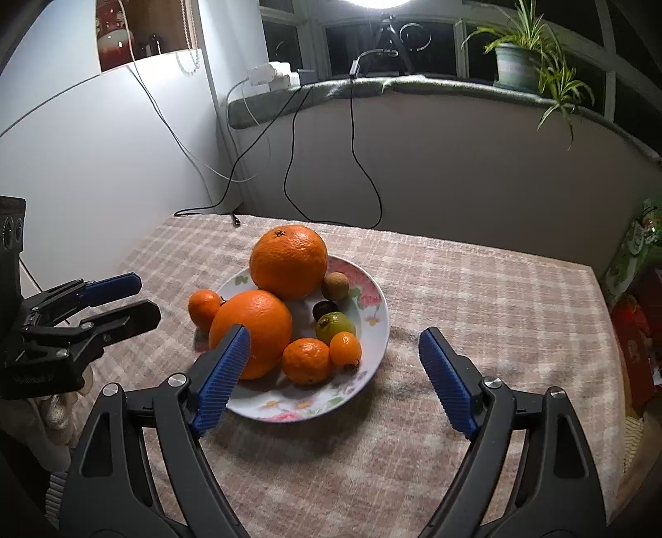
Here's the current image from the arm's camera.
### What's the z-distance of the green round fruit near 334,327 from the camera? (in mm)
The green round fruit near 334,327 appears at a camera distance of 200 millimeters.

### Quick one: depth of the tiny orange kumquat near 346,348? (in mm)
From the viewpoint of this photo, the tiny orange kumquat near 346,348 is 178 millimeters away.

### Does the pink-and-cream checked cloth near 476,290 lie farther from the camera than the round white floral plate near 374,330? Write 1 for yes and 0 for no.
1

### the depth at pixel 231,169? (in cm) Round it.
Pixel 231,169 is at a depth of 70 centimeters.

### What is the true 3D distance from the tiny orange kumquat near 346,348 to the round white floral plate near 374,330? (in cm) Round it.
The segment joining the tiny orange kumquat near 346,348 and the round white floral plate near 374,330 has a length of 3 centimeters.

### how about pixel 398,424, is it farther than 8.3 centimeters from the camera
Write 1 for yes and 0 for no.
1

